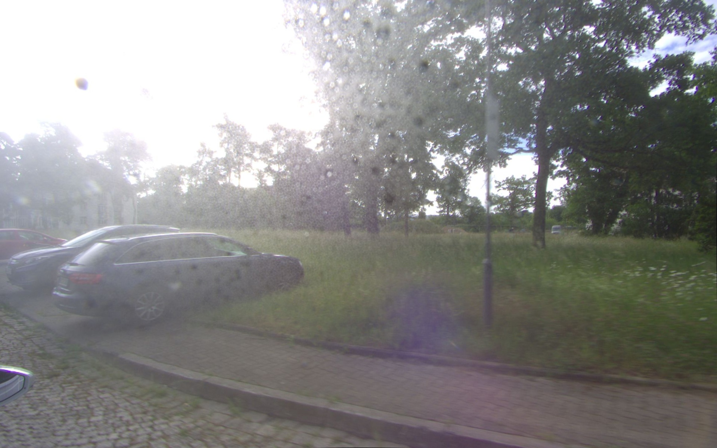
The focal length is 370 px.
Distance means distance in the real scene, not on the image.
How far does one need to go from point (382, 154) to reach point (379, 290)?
27065mm

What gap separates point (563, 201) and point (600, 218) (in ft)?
14.1

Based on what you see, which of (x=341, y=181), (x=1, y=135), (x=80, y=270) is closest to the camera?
(x=80, y=270)

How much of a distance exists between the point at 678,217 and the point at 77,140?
3215 inches

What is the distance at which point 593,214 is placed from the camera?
134 ft

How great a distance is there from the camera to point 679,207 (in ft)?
115

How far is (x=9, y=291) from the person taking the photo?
8.82m

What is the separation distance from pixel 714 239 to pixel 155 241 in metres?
23.0

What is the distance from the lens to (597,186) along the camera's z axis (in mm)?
38740

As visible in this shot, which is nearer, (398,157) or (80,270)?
(80,270)

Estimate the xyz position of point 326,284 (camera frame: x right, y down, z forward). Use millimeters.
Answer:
(-675, 1053, 7517)

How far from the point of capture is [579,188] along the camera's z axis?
48092 millimetres

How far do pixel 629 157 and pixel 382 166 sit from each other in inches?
739

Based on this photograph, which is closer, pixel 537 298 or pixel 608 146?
pixel 537 298

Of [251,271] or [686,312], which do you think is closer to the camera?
[686,312]

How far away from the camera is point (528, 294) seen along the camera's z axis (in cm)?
539

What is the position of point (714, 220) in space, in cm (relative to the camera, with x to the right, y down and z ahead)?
(1641, -49, 1692)

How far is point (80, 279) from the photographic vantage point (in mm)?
5450

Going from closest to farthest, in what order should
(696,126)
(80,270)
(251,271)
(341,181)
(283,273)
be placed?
(80,270) → (251,271) → (283,273) → (696,126) → (341,181)

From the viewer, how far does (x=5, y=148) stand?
45.6 metres

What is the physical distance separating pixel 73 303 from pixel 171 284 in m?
1.30

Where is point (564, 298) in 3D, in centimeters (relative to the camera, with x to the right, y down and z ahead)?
(255, 81, 456)

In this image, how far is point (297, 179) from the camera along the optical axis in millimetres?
66205
